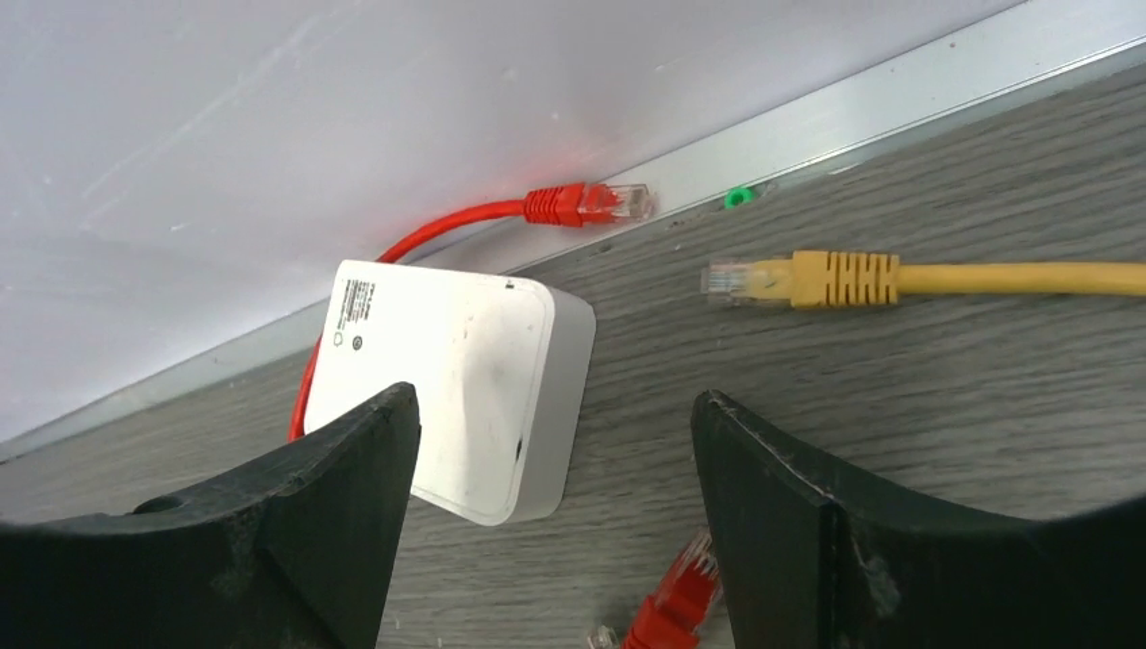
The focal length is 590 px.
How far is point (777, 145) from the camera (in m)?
0.16
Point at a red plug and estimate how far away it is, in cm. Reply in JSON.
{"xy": [570, 206], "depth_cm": 19.1}
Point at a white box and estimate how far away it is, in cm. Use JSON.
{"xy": [479, 337], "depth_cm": 17.2}
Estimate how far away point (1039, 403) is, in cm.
11.5
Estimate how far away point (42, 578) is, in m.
0.05
